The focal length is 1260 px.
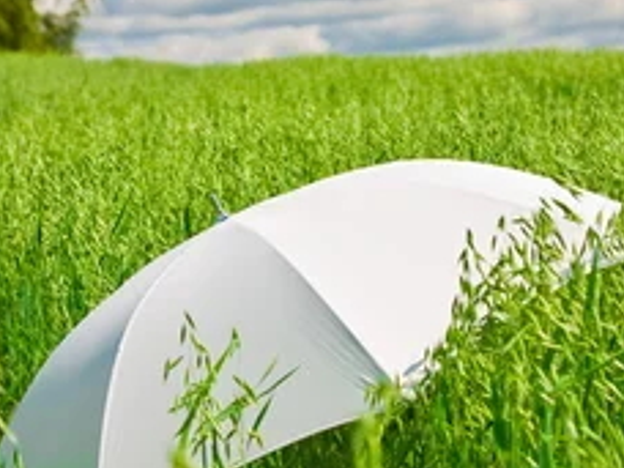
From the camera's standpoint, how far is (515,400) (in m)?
2.51

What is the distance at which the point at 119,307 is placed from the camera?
12.1 ft

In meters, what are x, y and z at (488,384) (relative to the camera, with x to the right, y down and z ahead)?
(0.39, 0.33, 2.80)

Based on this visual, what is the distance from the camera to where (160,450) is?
123 inches

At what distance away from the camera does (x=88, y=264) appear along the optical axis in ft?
18.2

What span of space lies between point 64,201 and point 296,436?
374 centimetres

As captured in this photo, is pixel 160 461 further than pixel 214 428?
Yes

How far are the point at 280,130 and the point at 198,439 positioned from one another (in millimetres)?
5956

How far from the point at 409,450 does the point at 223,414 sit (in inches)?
29.0

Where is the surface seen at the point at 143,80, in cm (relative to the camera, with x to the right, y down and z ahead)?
(-264, -241, 1965)

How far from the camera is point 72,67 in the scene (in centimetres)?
2583

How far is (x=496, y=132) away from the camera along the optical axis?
7.80 metres

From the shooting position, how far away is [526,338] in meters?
2.73

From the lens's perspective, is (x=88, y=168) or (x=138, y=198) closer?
(x=138, y=198)

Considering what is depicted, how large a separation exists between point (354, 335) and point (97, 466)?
71cm

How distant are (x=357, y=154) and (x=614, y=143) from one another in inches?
73.9

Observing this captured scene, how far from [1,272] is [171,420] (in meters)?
3.50

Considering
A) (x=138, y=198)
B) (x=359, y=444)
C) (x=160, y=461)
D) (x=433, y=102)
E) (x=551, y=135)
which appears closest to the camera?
(x=359, y=444)

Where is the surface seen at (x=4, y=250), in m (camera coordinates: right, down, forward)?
(-1.53, 0.08, 6.28)

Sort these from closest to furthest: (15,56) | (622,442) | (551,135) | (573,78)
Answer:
(622,442) < (551,135) < (573,78) < (15,56)

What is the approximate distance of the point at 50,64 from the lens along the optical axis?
26208 mm

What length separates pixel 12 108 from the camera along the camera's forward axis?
48.9 feet

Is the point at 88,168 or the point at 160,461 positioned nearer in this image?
the point at 160,461
